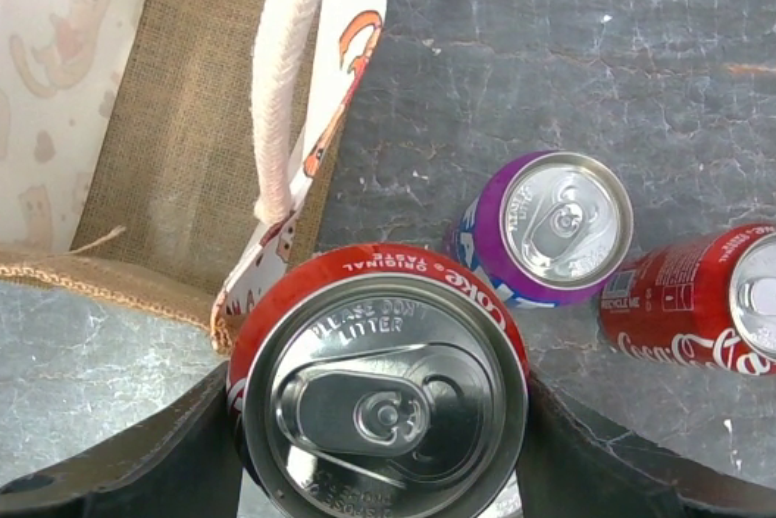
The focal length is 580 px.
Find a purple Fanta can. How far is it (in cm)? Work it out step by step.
Pixel: (547, 227)
Edges: (488, 182), (609, 276)
Span in pixels = √((609 - 488)² + (276 - 182)²) = 153 px
Physical span ≈ 6.0 cm
Distance from the camera = focal length · physical span / span in pixels = 580 · 6.0 / 153 = 22.7 cm
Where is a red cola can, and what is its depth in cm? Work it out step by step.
Pixel: (753, 299)
Edges: (709, 236), (746, 373)
Span in pixels = √((746 - 709)² + (373 - 236)²) = 142 px
Physical span ≈ 6.0 cm
Distance from the camera = focal length · physical span / span in pixels = 580 · 6.0 / 142 = 24.5 cm
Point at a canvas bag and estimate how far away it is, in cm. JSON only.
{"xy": [165, 227], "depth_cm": 32.1}
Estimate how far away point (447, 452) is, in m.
0.116
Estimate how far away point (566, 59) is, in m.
0.342
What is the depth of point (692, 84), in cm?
34.7
